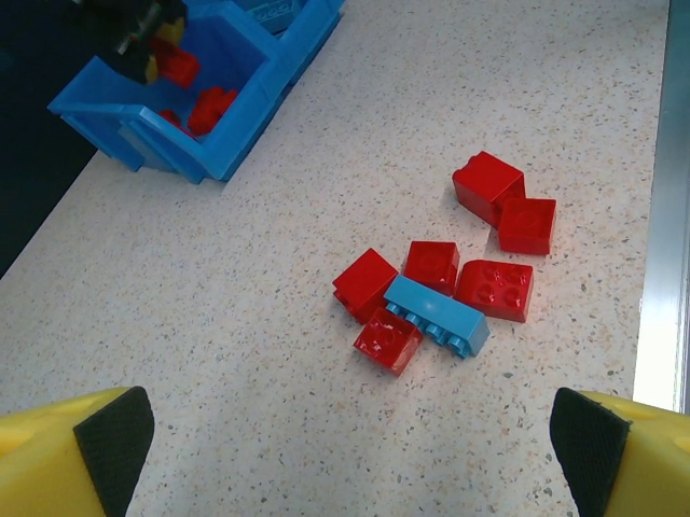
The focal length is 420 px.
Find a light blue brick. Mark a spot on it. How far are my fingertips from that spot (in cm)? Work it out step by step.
Where the fingertips would meet: pixel (350, 411), depth ≈ 9.3 cm
Light blue brick: pixel (458, 327), depth ≈ 24.7 cm
Forward = object depth - fingertip depth = 24.7 - 9.3 = 15.4 cm
Right of the fingertips ≈ 6.6 cm
Down from the fingertips ≈ 0.7 cm
Distance = sqrt(forward^2 + right^2 + down^2) = sqrt(15.4^2 + 6.6^2 + 0.7^2) = 16.8 cm
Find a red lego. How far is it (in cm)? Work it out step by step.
Position in the image: (494, 288)
Edges: (459, 282), (531, 295)
Size in the image = sqrt((531 - 459)^2 + (295 - 282)^2) = 73 px
True size ≈ 4.4 cm
Distance = focal length * true size / size in the image = 420 * 4.4 / 73 = 25.3 cm
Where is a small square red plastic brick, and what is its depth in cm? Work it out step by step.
Position in the image: (389, 338)
Edges: (367, 325), (412, 355)
Size in the image = sqrt((412 - 367)^2 + (355 - 325)^2) = 54 px
True size ≈ 3.5 cm
Distance = focal length * true size / size in the image = 420 * 3.5 / 54 = 27.2 cm
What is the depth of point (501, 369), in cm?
25.5
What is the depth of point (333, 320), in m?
0.321
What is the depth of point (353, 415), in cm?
27.7
